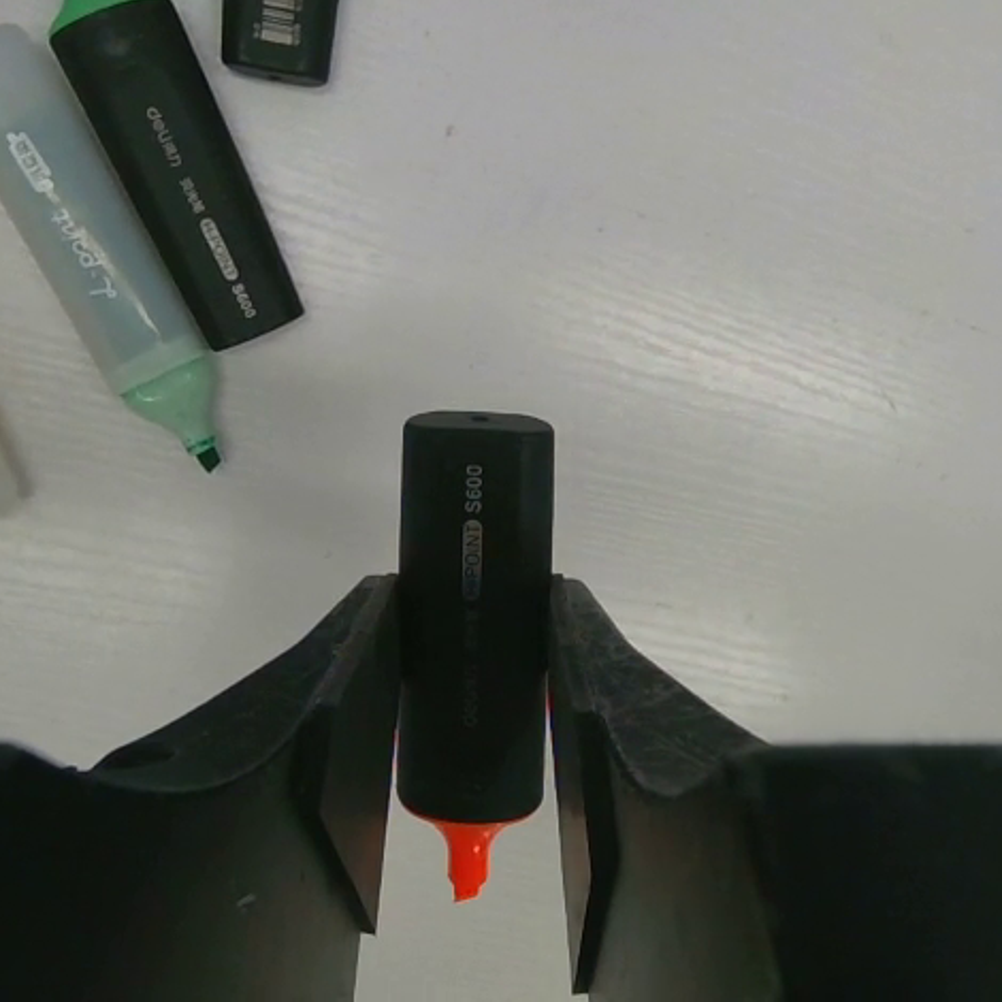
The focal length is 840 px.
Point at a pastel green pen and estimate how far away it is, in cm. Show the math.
Pixel: (7, 101)
Edges: (46, 275), (139, 224)
Size in the image = sqrt((139 - 46)^2 + (275 - 224)^2) = 106 px
Physical size ≈ 2.3 cm
Depth = focal length * physical size / size in the image = 840 * 2.3 / 106 = 18.2 cm
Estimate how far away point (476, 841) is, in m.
0.15
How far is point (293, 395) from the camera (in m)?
0.21
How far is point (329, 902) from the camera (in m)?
0.08
